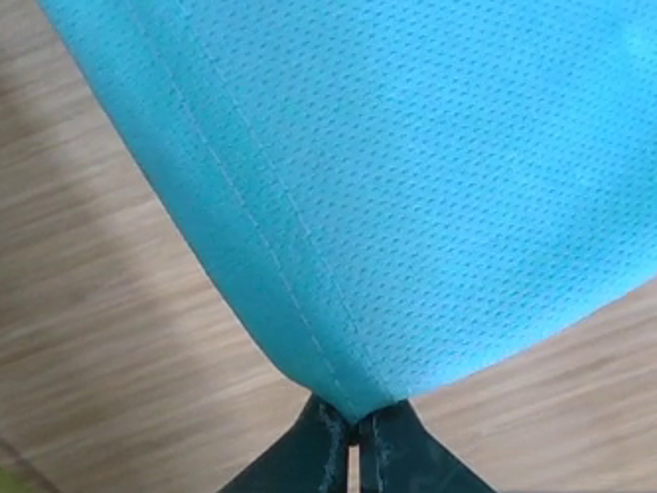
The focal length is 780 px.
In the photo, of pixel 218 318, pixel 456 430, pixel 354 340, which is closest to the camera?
pixel 354 340

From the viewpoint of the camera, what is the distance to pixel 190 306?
0.758 ft

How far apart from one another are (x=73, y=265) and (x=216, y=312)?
0.140ft

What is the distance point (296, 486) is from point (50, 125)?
0.135 metres

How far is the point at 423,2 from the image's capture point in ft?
0.464

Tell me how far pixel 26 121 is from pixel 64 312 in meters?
0.061

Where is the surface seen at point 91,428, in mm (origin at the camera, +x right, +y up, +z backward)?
(-78, -60, -257)

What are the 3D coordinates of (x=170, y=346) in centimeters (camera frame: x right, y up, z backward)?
(-4.8, -3.1, -23.9)

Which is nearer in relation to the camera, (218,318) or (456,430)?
(218,318)

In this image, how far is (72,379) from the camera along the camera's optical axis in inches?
9.54

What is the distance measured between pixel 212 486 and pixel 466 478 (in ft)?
0.702

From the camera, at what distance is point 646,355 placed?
0.275m

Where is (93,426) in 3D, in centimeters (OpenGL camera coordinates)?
(-7.7, -5.9, -25.7)

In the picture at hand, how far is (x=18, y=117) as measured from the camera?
0.189 metres

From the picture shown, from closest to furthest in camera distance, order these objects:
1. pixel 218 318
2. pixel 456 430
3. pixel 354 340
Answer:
1. pixel 354 340
2. pixel 218 318
3. pixel 456 430

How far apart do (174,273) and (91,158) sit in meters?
0.042

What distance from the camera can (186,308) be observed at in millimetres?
231

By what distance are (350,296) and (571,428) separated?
0.197 metres

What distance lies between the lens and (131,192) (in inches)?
8.08

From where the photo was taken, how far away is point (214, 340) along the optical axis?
0.241 metres

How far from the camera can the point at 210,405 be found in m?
0.258

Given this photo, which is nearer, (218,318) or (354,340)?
(354,340)
